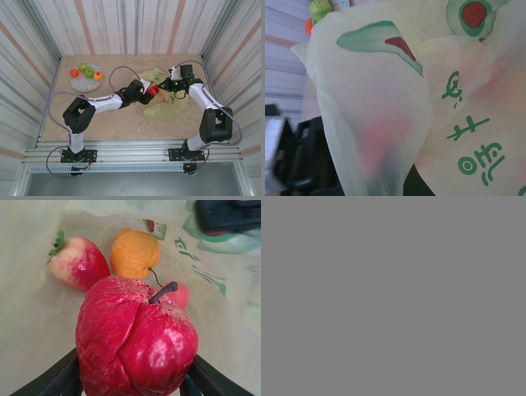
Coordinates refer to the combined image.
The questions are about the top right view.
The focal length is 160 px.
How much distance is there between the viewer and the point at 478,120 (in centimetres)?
20.5

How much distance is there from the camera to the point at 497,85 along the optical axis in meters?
0.194

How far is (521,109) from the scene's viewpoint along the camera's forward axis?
176mm

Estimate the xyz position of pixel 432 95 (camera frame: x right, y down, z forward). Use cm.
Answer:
(5.9, -0.2, 24.9)

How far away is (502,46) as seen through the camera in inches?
7.66

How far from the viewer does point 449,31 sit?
9.86 inches

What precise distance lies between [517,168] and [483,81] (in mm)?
103

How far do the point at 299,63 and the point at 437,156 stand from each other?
2.400 feet

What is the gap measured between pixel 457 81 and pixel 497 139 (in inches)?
3.52

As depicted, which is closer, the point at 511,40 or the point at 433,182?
the point at 511,40

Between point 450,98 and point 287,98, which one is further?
point 287,98

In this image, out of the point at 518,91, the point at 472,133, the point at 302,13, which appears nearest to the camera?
the point at 518,91

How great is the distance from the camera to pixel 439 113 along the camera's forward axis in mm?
239

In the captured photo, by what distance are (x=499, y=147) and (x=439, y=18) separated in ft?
0.680

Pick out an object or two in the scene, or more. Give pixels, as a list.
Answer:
- film [387,122]

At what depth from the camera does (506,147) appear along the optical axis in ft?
0.595

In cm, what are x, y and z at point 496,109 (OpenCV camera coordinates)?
(12.3, 1.6, 19.3)

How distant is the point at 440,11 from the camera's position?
0.859ft
